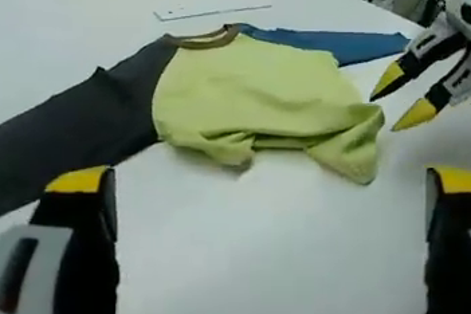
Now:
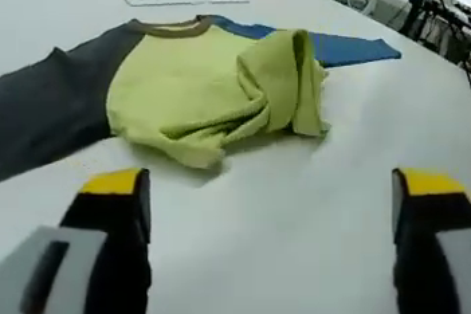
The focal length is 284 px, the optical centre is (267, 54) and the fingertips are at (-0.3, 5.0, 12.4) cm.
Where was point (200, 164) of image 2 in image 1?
[235, 161]
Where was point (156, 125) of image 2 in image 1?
[196, 129]
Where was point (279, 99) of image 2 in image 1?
[307, 100]
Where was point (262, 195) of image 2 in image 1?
[292, 186]
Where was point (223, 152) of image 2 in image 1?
[257, 150]
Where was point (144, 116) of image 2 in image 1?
[186, 122]
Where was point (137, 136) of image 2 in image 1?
[181, 140]
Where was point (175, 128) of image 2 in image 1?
[213, 130]
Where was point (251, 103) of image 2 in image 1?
[282, 105]
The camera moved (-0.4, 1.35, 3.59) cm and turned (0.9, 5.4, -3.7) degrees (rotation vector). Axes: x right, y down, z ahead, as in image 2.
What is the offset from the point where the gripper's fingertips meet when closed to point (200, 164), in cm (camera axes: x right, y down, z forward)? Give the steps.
Match in image 1: (235, 161)
Lens distortion: too large to triangulate
Depth by eye ≈ 20.3 cm
Right of the camera ≈ -5.2 cm
Down from the camera ≈ 8.5 cm
Offset = (right, down, depth) − fingertips = (-5.2, 8.5, 20.3) − (-0.3, 5.0, 12.4) = (-4.9, 3.5, 7.9) cm
Would closing now pinch that exact spot? no
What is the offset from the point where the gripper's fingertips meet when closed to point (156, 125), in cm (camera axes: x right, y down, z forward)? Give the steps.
Match in image 1: (196, 129)
Lens distortion: too large to triangulate
Depth by eye ≈ 22.4 cm
Right of the camera ≈ -9.5 cm
Down from the camera ≈ 6.1 cm
Offset = (right, down, depth) − fingertips = (-9.5, 6.1, 22.4) − (-0.3, 5.0, 12.4) = (-9.2, 1.1, 10.0) cm
Would closing now pinch that exact spot? no
